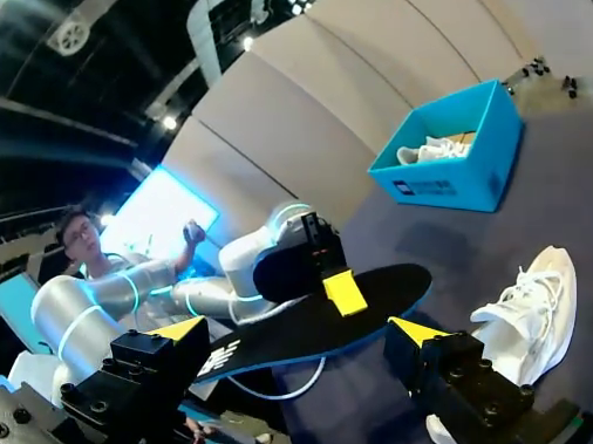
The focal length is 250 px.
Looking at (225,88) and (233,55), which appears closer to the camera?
(225,88)

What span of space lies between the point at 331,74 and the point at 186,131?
123.6cm

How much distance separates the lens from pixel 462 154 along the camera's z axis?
0.444 metres

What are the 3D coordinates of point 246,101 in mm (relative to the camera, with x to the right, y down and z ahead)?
(-376, -916, 1689)

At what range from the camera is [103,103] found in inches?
121.72

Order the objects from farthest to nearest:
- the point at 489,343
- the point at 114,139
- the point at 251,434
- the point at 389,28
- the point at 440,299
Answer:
the point at 114,139 → the point at 389,28 → the point at 251,434 → the point at 440,299 → the point at 489,343

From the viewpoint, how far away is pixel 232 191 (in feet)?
6.203

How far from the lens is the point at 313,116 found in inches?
68.04

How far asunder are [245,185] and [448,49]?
228.2cm

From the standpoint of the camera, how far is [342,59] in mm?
1763

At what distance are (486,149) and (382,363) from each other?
0.453 m

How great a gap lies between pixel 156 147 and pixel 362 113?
435.7 centimetres

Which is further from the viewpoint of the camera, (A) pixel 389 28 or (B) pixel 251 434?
(A) pixel 389 28

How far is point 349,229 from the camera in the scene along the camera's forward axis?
0.888 m

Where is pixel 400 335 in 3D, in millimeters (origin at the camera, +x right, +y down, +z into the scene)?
(43, 47, 89)

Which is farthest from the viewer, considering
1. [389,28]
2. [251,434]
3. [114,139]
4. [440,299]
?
[114,139]

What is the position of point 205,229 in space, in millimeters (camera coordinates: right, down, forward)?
(-695, 50, 1806)

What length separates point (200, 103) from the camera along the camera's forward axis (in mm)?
1686

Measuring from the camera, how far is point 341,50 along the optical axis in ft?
5.793

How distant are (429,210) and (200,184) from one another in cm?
173.3

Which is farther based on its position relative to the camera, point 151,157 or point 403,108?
point 151,157

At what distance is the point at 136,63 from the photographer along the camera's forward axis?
3.123 m

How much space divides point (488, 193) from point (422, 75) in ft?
6.803
